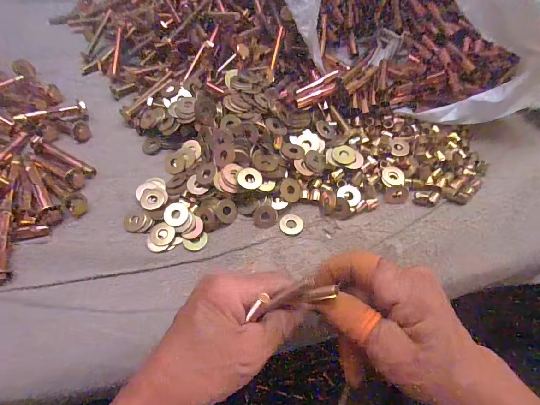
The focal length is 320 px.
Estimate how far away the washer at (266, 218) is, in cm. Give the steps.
Opposite edges: (252, 216), (277, 216)
Real size ≈ 2.2 cm
Apparent size = 277 − 252 = 25 px
Depth = focal length × real size / apparent size = 320 × 2.2 / 25 = 28.2 cm
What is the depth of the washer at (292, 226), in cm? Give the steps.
Opposite edges: (278, 225), (303, 225)
Real size ≈ 2.2 cm
Apparent size = 303 − 278 = 25 px
Depth = focal length × real size / apparent size = 320 × 2.2 / 25 = 28.2 cm
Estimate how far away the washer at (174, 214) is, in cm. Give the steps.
Opposite edges: (163, 214), (189, 214)
Real size ≈ 2.3 cm
Apparent size = 189 − 163 = 26 px
Depth = focal length × real size / apparent size = 320 × 2.3 / 26 = 28.3 cm
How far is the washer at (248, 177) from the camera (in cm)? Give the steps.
Opposite edges: (236, 178), (263, 178)
Real size ≈ 2.2 cm
Apparent size = 263 − 236 = 27 px
Depth = focal length × real size / apparent size = 320 × 2.2 / 27 = 26.1 cm
